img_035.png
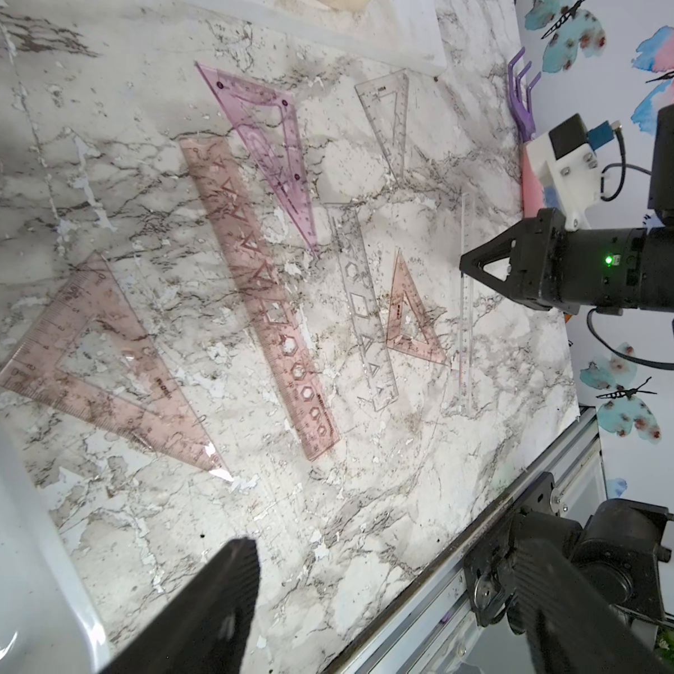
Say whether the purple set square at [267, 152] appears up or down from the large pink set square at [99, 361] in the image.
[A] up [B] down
A
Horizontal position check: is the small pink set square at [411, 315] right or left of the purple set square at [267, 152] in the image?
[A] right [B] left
A
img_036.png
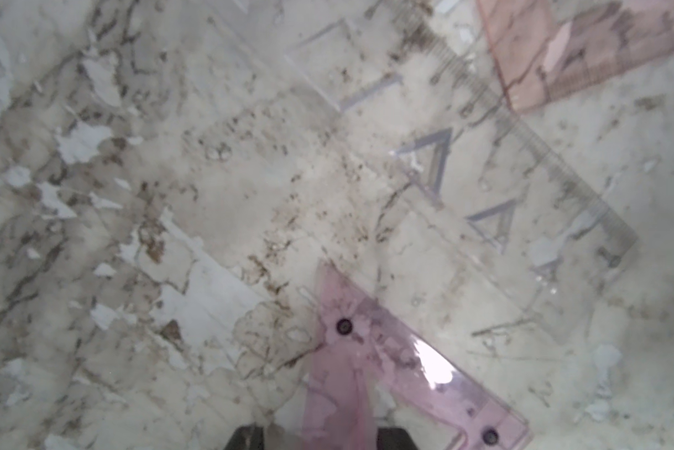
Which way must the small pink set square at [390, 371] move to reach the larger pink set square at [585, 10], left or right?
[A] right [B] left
A
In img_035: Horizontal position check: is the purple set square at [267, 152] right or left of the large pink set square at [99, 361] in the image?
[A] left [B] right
B
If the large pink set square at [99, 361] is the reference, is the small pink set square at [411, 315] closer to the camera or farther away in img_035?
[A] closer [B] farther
B
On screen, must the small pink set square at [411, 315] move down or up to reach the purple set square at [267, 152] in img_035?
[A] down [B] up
B
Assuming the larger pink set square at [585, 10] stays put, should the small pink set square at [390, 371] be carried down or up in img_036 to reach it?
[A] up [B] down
A
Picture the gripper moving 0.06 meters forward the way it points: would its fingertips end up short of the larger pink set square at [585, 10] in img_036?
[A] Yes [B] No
B
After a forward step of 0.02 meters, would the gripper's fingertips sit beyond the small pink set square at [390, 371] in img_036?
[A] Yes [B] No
A
